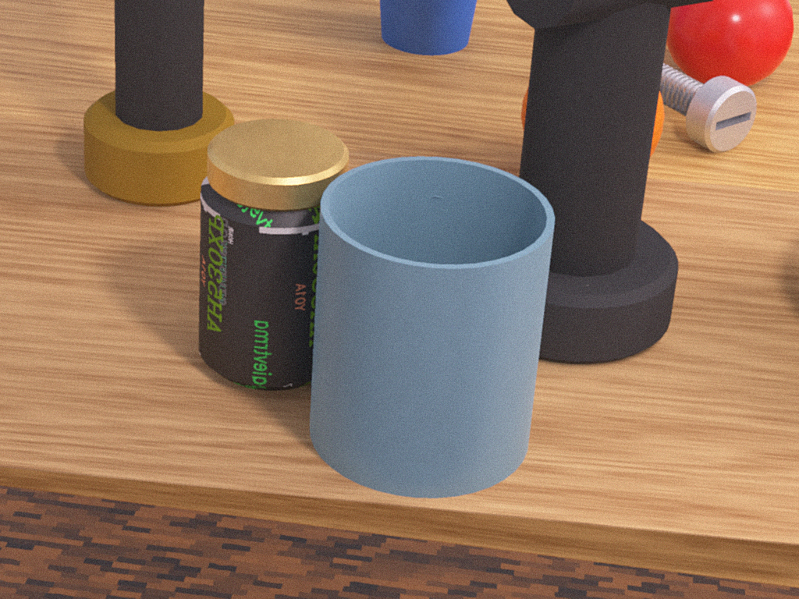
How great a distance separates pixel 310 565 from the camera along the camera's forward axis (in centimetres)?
191.8

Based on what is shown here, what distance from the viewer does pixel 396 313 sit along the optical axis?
740 millimetres

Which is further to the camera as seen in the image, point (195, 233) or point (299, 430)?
point (195, 233)

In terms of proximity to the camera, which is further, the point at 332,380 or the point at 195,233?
the point at 195,233

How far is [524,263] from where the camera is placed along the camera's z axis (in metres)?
0.74

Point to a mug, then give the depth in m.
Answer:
(427, 331), 0.741 m

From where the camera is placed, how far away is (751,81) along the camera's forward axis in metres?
1.11

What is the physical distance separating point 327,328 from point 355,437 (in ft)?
0.15

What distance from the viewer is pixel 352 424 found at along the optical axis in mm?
775

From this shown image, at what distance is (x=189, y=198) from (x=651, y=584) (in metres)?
1.07

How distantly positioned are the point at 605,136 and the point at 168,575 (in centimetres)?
115.0

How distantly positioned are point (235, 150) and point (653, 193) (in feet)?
0.94

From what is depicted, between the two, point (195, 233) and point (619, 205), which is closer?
point (619, 205)

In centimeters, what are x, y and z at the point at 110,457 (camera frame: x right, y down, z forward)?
(-11.4, 6.2, 79.0)

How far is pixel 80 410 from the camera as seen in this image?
0.82 m

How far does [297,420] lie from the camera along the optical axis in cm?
82.1

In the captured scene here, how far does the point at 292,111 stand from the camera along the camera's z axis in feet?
3.52

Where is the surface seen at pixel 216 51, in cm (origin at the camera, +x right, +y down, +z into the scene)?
(-10.3, -14.0, 113.2)
